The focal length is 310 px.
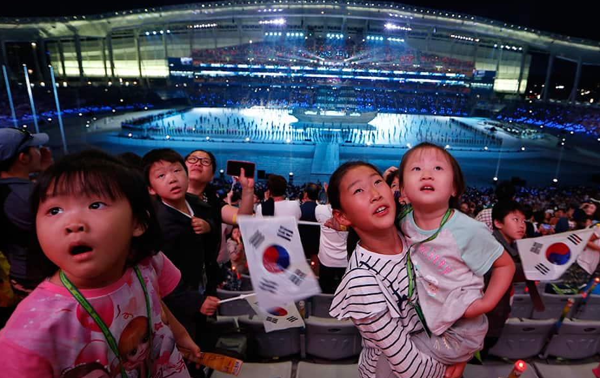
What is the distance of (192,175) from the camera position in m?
2.07

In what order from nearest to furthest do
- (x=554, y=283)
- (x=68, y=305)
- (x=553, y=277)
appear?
(x=68, y=305) < (x=553, y=277) < (x=554, y=283)

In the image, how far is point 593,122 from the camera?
21.4 m

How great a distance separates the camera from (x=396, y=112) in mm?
25983

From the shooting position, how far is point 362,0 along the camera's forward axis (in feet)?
73.6

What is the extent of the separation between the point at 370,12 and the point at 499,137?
42.1 ft

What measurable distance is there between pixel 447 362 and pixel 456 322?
0.14 meters

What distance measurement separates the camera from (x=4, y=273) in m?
1.70

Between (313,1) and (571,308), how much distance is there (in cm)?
2463

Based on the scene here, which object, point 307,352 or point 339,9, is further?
point 339,9

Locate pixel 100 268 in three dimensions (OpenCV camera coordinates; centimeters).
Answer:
(-47, 19, 73)

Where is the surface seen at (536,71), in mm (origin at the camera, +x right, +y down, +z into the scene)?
(20428, -10142, 26586)

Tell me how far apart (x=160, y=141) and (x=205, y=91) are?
1226 centimetres

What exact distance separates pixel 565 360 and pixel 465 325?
2298 millimetres

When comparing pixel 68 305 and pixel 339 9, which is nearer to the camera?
pixel 68 305

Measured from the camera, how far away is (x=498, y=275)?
112 cm

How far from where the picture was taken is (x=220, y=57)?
87.9ft

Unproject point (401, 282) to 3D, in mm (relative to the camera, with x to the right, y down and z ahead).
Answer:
(348, 319, 1060)

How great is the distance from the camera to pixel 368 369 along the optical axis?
120 centimetres

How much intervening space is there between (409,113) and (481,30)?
25.6ft

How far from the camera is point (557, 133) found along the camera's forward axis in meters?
20.5

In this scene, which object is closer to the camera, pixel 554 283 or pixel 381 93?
pixel 554 283

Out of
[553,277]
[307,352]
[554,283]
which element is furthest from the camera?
[554,283]
